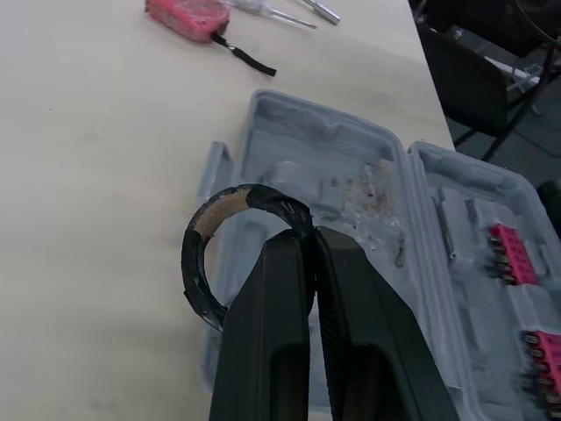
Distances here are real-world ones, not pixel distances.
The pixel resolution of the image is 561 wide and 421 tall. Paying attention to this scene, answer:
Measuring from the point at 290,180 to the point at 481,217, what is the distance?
0.15 metres

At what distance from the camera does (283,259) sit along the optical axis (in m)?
0.08

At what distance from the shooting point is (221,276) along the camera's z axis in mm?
170

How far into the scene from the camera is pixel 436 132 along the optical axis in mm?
330

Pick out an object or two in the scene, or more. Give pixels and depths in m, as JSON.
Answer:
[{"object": "tape roll", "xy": [271, 199], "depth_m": 0.094}]

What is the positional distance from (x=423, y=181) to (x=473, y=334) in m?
0.10

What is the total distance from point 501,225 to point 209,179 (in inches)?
8.43

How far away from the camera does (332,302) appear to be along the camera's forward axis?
69mm

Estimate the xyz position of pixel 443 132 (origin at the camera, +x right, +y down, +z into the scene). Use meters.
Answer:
(0.165, -0.078, 0.334)

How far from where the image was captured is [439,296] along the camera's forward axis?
0.650 feet

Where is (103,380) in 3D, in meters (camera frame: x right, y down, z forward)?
(-0.073, 0.071, 0.145)

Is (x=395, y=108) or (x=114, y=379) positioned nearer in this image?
(x=114, y=379)

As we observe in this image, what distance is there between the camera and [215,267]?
17.2 centimetres

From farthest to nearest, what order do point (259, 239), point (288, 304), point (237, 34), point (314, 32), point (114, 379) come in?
point (314, 32)
point (237, 34)
point (259, 239)
point (114, 379)
point (288, 304)

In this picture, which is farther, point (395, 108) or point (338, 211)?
point (395, 108)

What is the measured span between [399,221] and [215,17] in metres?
0.23

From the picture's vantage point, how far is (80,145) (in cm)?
20.5

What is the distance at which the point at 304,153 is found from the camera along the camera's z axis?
0.807 ft
